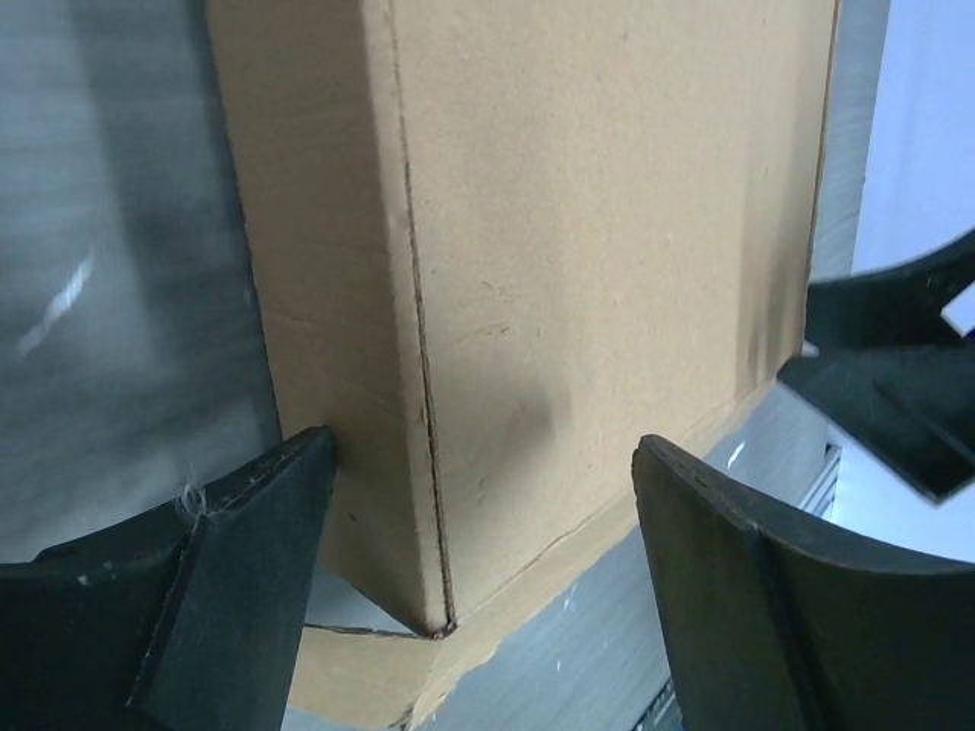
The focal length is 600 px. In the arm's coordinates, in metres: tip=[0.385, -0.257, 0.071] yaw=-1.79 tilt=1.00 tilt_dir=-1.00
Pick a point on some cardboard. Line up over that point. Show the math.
Cardboard: at (529, 213)
Spot straight below the gripper: (479, 436)
Error right in the image ≈ 0.009 m
Error up in the image ≈ 0.054 m
Image right, in the arm's axes = (cos(yaw), sin(yaw)) = (cos(-1.79), sin(-1.79)) = (-0.217, -0.976)
Image up, in the arm's axes = (-sin(yaw), cos(yaw)) = (0.976, -0.217)
Move = error right · image right + error up · image up = 0.009 · (-0.217, -0.976) + 0.054 · (0.976, -0.217) = (0.051, -0.021) m
Target = tip + move = (0.385, -0.257) + (0.051, -0.021) = (0.436, -0.278) m
Length of the move = √(0.051² + (-0.021)²) = 0.055 m
Lined up already (within 0.02 m)? 0.055 ≥ 0.02, so no
